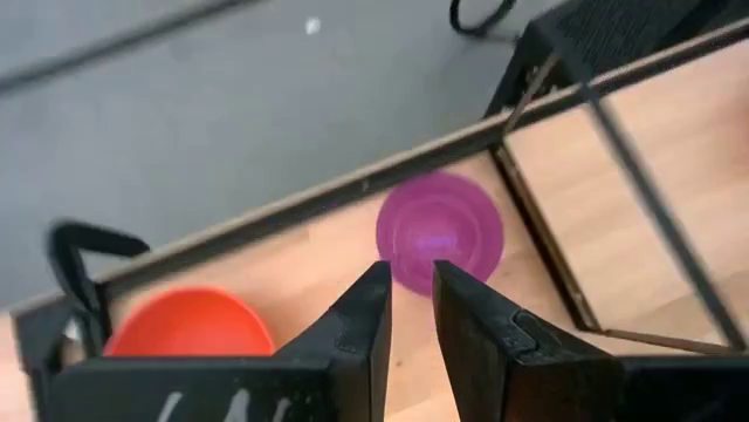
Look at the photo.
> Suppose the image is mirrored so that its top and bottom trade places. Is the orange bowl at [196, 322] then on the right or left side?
Left.
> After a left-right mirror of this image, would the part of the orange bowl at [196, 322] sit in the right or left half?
Right.
